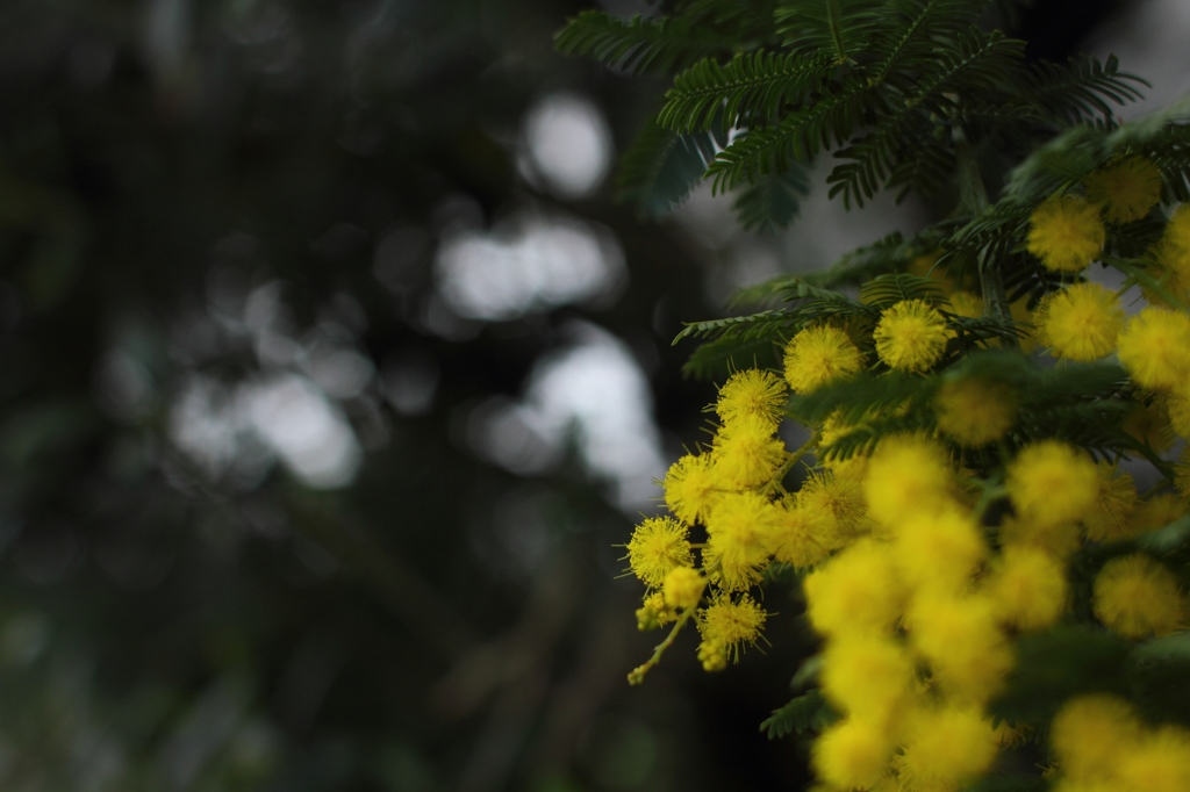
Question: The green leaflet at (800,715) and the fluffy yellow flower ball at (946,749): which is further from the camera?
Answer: The green leaflet

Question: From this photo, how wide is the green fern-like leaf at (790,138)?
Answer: 0.6 cm

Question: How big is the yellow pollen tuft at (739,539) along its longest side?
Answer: 1.1 cm

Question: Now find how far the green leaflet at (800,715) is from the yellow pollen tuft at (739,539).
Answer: 2.6 cm

